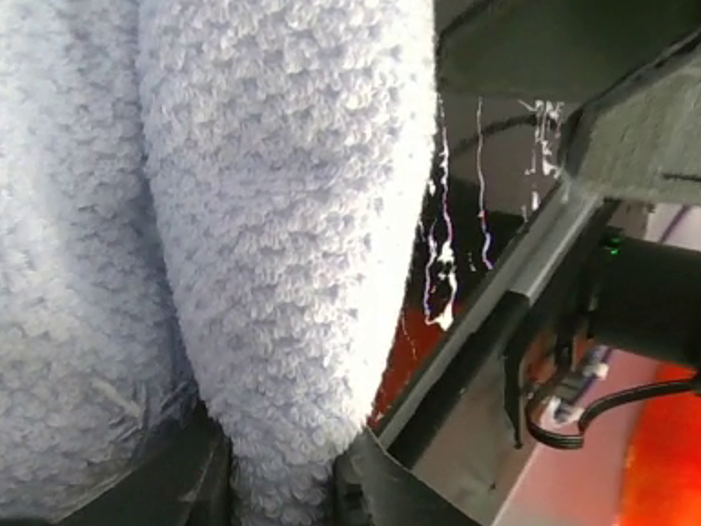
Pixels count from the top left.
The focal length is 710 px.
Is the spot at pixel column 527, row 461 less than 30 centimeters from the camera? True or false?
false

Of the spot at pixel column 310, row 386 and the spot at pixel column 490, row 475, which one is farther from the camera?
spot at pixel column 490, row 475

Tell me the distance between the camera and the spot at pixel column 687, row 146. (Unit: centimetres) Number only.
10.6

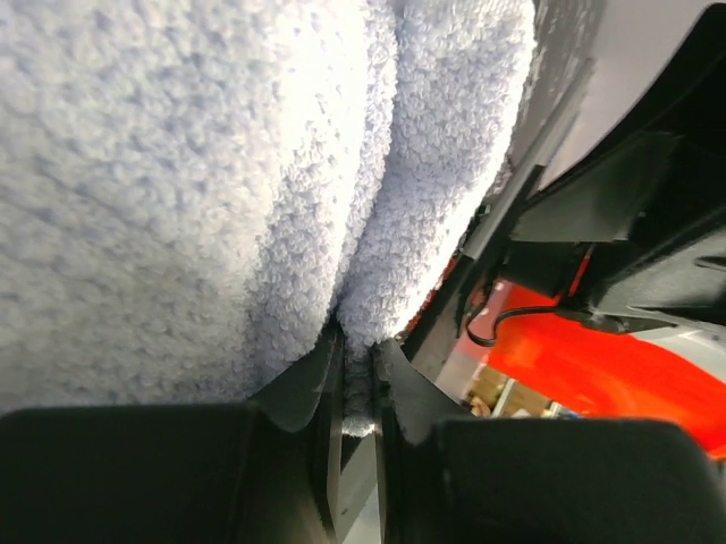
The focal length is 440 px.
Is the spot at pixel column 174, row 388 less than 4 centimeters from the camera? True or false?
false

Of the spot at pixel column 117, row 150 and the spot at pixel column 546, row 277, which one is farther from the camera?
spot at pixel column 546, row 277

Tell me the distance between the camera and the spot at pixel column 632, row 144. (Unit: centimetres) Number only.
18.3

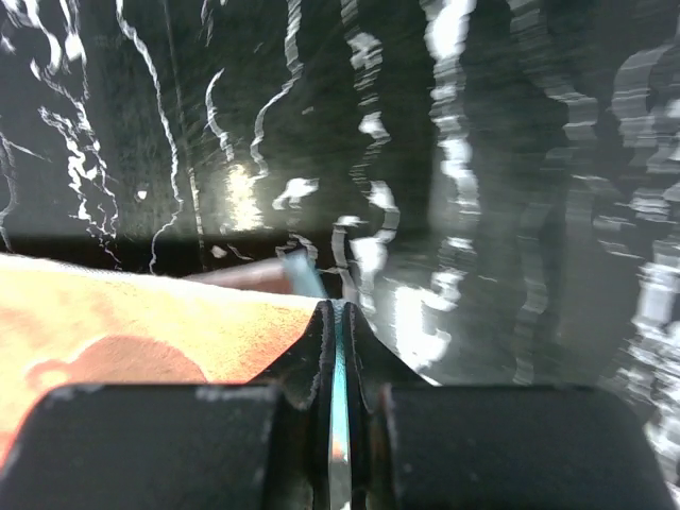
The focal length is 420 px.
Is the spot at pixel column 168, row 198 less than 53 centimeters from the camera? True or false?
true

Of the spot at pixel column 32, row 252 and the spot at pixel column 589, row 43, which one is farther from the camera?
spot at pixel column 32, row 252

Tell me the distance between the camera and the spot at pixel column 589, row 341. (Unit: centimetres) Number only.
22.0

